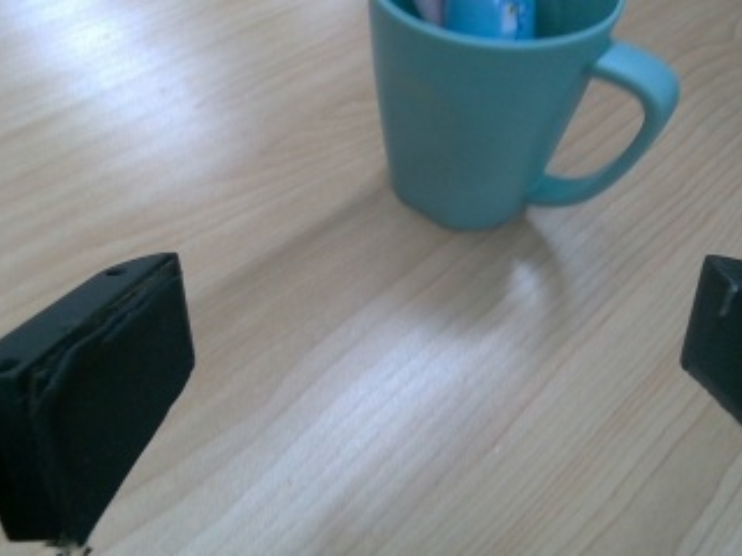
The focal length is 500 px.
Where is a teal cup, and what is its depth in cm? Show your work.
Pixel: (478, 96)
Opposite edges: (381, 114), (671, 114)
Apparent size = 671 - 381 = 290 px
Actual size ≈ 10.3 cm
Distance from the camera = focal length * actual size / apparent size = 500 * 10.3 / 290 = 17.8 cm
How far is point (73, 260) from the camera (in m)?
0.223
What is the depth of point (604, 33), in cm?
15.6
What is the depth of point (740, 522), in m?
0.171
